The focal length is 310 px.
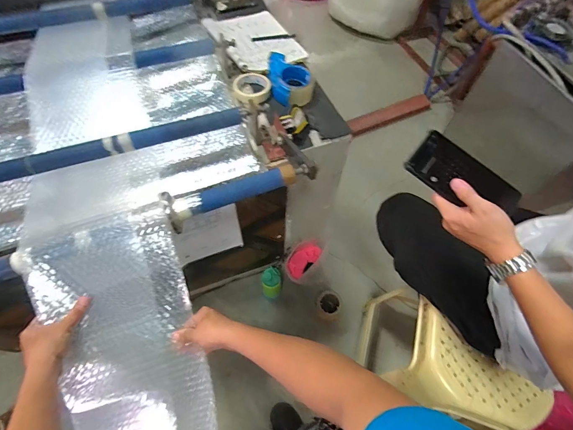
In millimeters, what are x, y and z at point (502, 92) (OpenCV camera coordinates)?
(1008, -571, 1426)

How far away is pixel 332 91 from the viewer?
7.634ft

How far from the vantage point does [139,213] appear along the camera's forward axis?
52.8cm

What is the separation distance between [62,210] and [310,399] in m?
0.605

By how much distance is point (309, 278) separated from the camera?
114.4cm

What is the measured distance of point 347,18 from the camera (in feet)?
7.348

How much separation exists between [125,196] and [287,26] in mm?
1909

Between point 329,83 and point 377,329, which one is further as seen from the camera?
point 329,83

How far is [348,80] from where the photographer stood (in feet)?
7.429

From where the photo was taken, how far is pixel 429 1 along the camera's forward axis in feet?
6.819

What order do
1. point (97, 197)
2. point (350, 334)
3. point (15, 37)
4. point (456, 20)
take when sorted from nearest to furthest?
point (97, 197) < point (15, 37) < point (350, 334) < point (456, 20)

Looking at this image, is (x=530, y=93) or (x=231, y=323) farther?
(x=530, y=93)

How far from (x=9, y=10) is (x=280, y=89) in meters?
0.749

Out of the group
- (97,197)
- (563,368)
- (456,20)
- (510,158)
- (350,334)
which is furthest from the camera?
(456,20)

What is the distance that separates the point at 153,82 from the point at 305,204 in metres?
0.547

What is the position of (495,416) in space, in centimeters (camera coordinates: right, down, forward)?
(42.9, 41.3, 63.1)

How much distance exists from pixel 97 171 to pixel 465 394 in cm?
89.5

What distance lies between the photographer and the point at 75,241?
0.500 meters

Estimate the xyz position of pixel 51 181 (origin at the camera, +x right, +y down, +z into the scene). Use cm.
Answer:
(-46.5, -6.6, 61.2)

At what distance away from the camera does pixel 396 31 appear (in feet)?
7.335

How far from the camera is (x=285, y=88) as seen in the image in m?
0.809

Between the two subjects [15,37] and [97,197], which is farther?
[15,37]

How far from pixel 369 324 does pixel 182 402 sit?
2.693 ft
